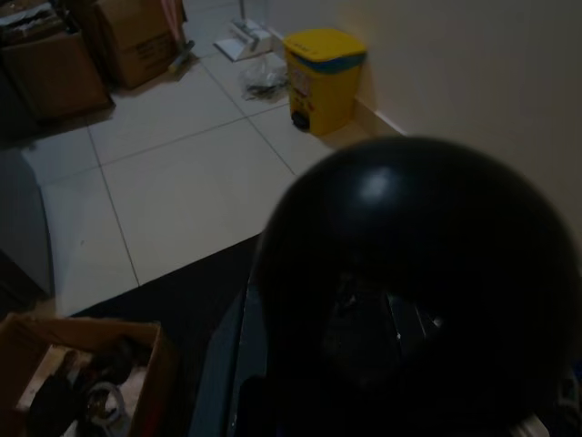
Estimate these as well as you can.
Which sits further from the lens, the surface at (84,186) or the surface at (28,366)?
The surface at (84,186)
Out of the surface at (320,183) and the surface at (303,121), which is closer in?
The surface at (320,183)
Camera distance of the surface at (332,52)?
Around 100.1 centimeters
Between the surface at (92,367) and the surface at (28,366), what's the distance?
Around 10.4 centimeters
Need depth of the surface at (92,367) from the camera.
Around 59.9 centimeters
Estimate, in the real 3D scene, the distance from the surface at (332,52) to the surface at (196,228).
Around 59.0 centimeters
